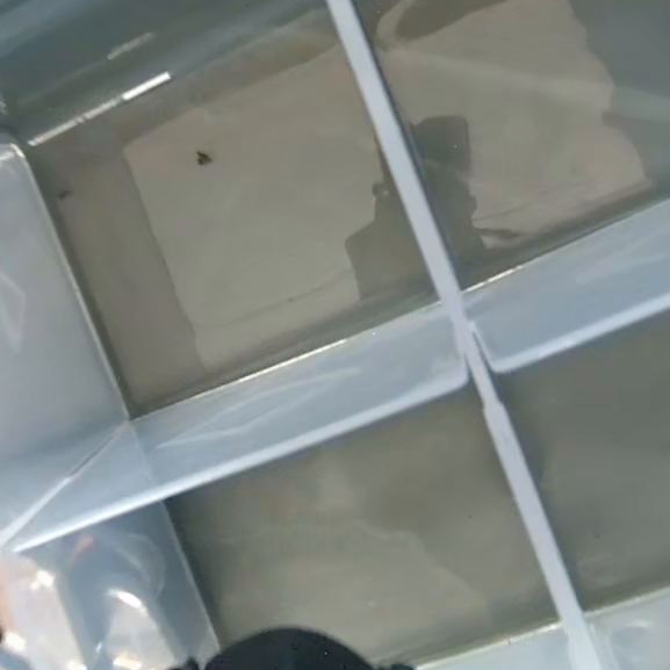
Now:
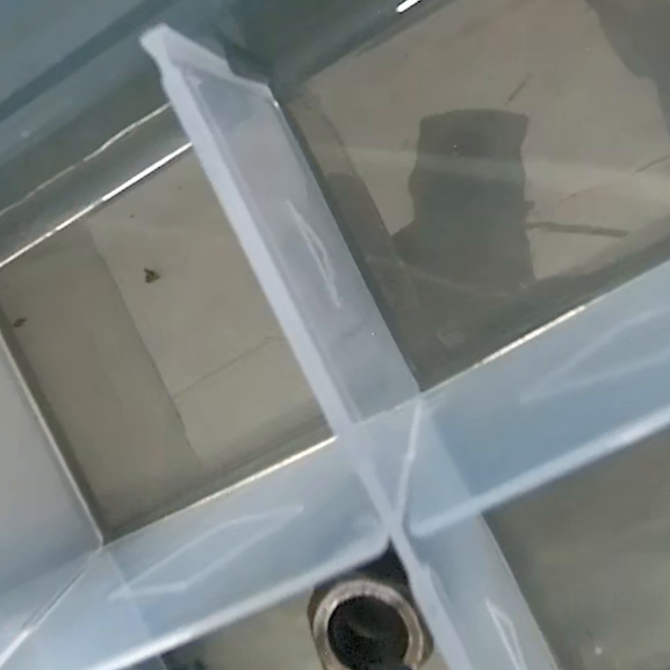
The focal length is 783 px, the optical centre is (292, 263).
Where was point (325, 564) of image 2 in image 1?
[397, 400]
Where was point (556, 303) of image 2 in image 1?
[593, 219]
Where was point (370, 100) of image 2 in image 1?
[437, 7]
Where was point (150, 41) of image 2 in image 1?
out of view
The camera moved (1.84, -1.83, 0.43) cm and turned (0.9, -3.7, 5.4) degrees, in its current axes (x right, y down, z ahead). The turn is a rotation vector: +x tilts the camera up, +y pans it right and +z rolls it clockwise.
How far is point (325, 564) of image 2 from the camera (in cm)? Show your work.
Same point in image 1: (397, 400)
Lens distortion: small, but non-square pixels can throw off triangulation
Estimated depth ≈ 9.3 cm
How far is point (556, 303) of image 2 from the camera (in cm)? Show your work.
Same point in image 1: (593, 219)
Lens distortion: small
Without the rotation = (593, 219) rotated by (-0.9, 3.7, -5.4) degrees = (647, 199)
Parallax in y = 199 - 303 = -104 px
Pixels from centre = 199 - 263 = -64 px
Depth = (focal length × move down - pixels from centre × move ahead) / parallax = (783 × (-1.83) - (-64) × 0.43) / (-104) = (-1432.89 - (-27.52)) / (-104) = -1405.37 / (-104) = 13.5 cm
